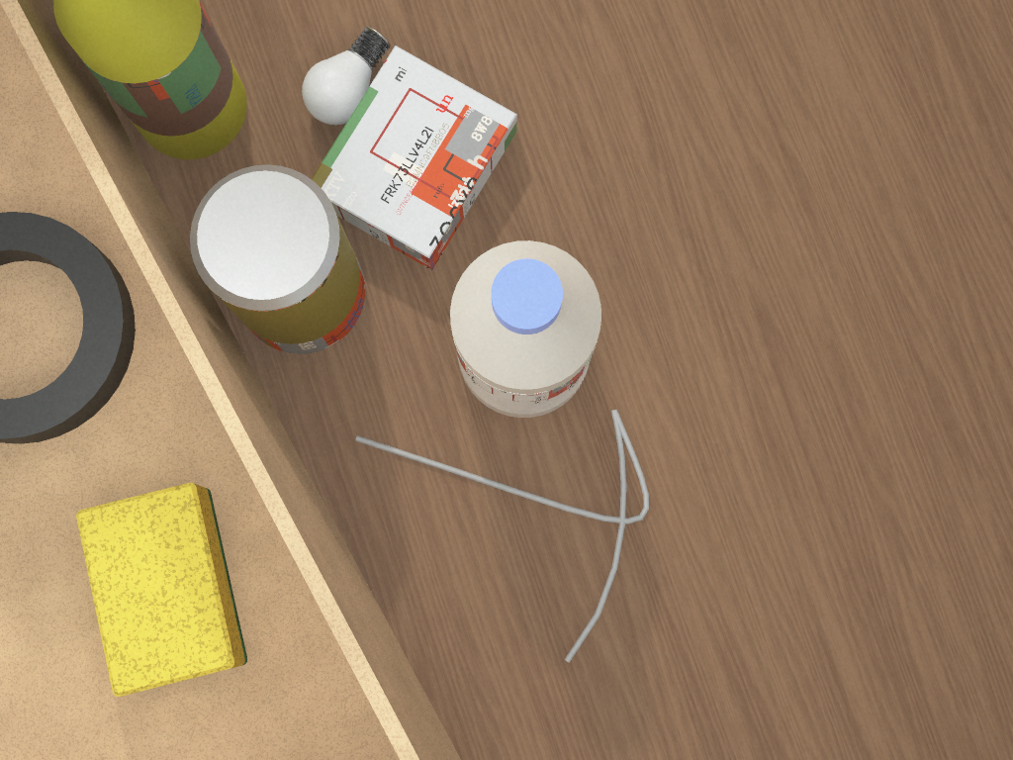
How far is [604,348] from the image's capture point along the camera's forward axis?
2.460ft

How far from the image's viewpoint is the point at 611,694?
72.4cm

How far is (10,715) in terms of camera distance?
0.72 metres

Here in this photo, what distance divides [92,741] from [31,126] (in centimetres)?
32.0

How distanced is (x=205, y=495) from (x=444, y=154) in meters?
0.21

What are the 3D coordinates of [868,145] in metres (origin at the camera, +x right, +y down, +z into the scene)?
(0.191, -0.124, 0.766)

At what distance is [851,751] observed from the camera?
0.72 meters

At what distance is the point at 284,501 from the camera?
0.57m

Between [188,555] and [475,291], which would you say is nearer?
[475,291]

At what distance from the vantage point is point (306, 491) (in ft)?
2.23

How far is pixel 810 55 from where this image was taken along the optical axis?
773mm

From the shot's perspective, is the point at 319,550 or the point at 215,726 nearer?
the point at 319,550

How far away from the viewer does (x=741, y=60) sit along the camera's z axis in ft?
2.54

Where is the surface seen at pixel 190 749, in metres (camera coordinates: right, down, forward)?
(-0.157, 0.183, 0.718)

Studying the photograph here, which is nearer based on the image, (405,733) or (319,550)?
(405,733)

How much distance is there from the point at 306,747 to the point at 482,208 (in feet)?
0.95

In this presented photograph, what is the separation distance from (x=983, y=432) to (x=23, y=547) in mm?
493
